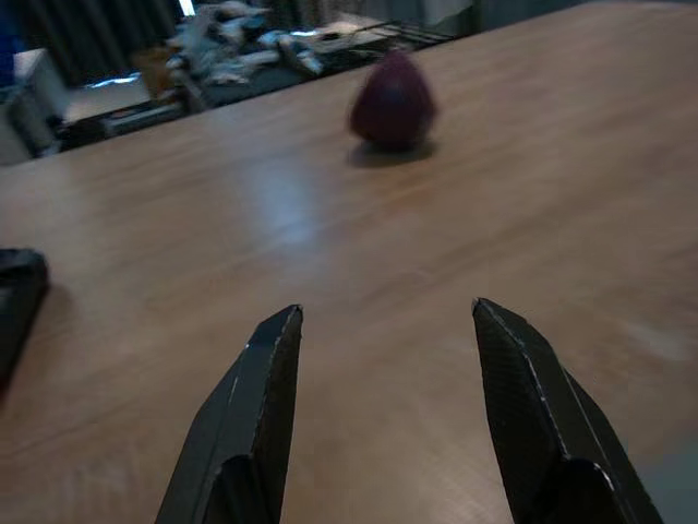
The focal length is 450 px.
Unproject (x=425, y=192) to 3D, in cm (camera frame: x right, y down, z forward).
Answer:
(5.5, -5.4, 34.4)

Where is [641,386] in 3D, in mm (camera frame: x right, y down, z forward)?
(121, 52, 189)

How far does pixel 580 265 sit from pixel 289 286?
6.66 inches

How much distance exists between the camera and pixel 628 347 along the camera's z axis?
20.5 cm

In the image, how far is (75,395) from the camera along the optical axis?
8.99 inches

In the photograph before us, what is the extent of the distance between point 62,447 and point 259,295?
0.120m

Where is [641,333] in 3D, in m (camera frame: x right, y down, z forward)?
(0.135, 0.033, 0.210)

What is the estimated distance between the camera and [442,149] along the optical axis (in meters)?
0.404

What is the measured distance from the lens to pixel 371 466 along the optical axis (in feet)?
0.579

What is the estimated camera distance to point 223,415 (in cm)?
7.3

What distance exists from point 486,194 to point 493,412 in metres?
0.259

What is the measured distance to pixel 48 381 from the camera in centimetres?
23.9

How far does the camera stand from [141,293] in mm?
291

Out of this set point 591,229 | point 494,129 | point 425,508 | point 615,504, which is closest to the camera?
point 615,504

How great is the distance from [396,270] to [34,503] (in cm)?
20.3

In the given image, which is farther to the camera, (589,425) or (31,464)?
(31,464)

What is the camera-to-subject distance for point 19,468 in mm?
199

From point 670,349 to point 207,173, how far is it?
390mm

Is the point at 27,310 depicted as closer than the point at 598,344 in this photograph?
No

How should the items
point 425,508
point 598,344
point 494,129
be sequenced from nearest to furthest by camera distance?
point 425,508 → point 598,344 → point 494,129

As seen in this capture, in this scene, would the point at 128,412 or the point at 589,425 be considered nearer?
the point at 589,425

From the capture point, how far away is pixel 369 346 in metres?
0.226

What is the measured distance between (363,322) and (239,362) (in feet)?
0.528
